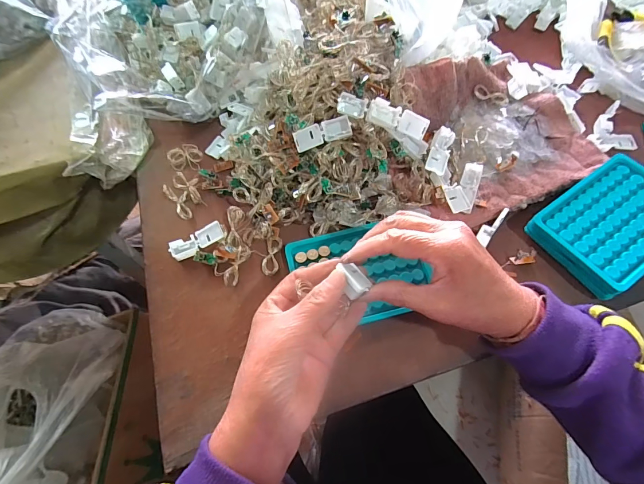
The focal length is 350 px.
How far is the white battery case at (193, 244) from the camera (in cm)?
36.4
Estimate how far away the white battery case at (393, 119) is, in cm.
32.4
